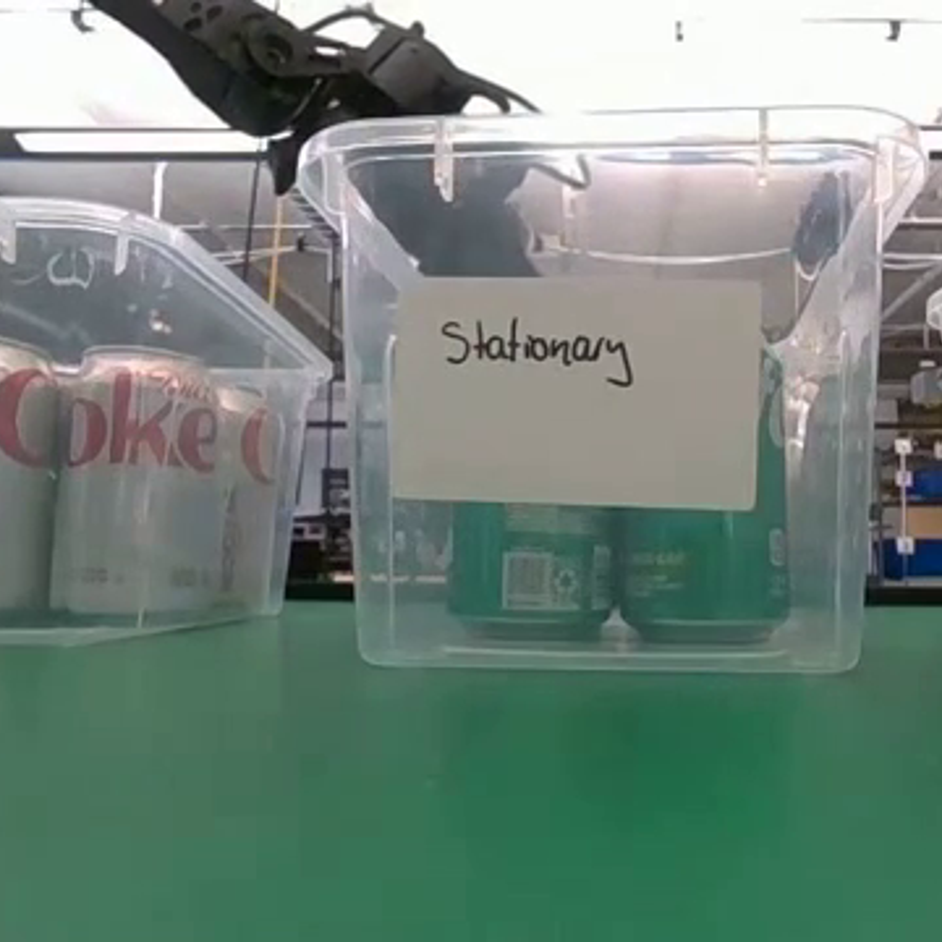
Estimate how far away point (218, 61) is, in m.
0.515
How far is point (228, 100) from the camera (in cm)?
54.6
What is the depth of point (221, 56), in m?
0.513
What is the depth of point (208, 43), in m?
0.509
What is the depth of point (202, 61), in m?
0.522
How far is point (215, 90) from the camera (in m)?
0.542
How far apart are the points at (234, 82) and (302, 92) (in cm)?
4.0
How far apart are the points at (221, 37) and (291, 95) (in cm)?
4.8
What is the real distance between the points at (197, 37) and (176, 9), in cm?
2.5
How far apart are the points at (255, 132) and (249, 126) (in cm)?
0.7
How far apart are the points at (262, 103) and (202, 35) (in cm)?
4.7
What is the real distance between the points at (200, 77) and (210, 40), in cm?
3.5
